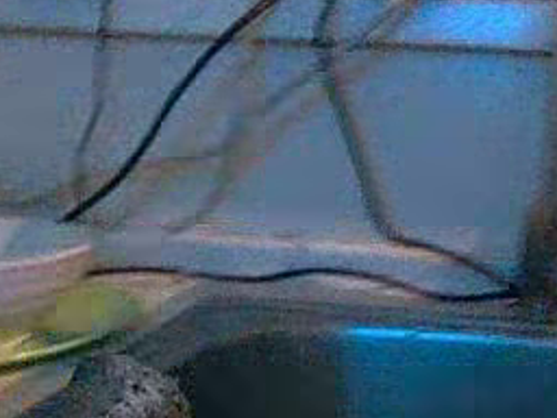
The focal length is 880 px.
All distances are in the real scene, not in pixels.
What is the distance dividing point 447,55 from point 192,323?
0.920 feet

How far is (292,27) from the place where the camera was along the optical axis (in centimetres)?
70.1

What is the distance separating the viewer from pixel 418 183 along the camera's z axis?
70.4cm

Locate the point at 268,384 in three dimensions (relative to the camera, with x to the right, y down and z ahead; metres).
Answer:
(-0.007, 0.125, 0.624)

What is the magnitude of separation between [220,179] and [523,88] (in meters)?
0.26

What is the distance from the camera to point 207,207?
76.1 centimetres

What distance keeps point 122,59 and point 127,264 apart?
0.553 ft

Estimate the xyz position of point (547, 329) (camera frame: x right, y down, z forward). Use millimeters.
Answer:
(199, 89, 629)

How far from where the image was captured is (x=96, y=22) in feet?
2.46

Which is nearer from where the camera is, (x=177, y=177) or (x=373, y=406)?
(x=373, y=406)

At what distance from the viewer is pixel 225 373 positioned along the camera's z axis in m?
0.60

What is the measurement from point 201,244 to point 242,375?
17.4 cm

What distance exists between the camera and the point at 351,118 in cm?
70.7

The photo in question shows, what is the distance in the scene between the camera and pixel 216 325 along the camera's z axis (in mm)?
632

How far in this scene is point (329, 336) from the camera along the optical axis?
24.97 inches

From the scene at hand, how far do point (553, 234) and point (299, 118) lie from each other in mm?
224

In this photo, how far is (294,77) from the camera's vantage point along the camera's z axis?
71.5 centimetres

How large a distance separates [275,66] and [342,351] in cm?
23.6

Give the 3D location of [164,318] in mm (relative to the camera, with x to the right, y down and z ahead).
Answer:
(-81, 80, 642)
